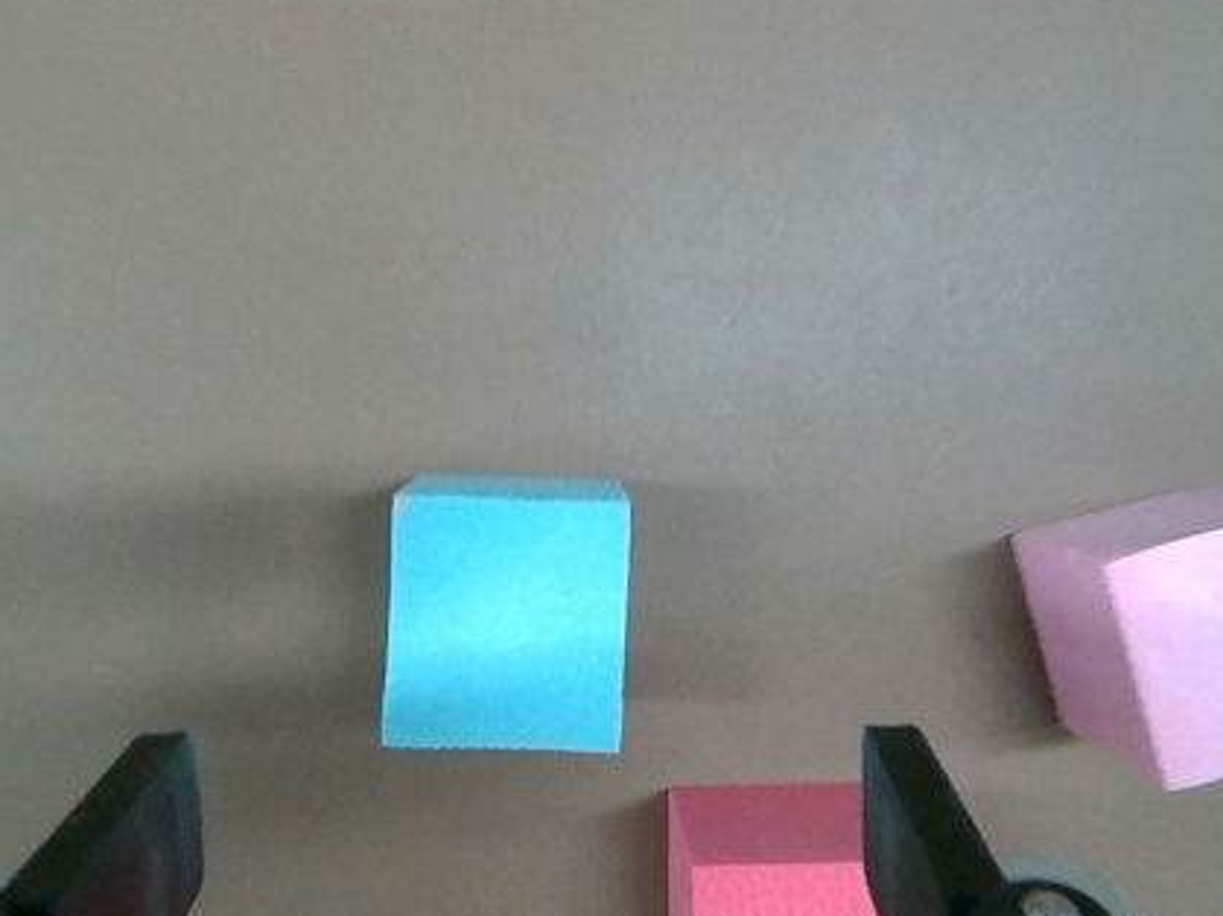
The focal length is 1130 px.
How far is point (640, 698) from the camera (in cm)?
32.9
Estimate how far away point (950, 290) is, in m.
0.34
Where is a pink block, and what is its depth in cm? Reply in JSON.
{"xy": [1206, 628], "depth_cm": 27.6}
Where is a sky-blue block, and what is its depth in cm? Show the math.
Pixel: (506, 614)
Edge pixels: (392, 610), (626, 618)
Apparent span = sqrt((626 - 392)^2 + (618 - 610)^2) = 234 px
Actual span: about 5.6 cm
Distance = focal length * actual span / apparent span = 1130 * 5.6 / 234 = 27.0 cm
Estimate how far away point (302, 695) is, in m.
0.33
